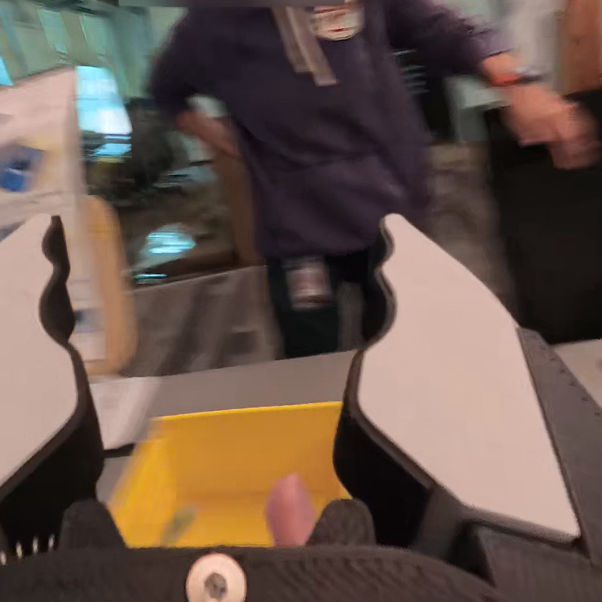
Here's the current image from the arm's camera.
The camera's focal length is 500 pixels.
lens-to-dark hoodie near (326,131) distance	0.861 m
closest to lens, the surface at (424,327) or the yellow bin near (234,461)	The surface at (424,327)
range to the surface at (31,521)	0.067 m
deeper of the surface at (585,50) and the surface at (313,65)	The surface at (585,50)
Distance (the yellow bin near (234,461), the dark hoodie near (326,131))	0.565 m
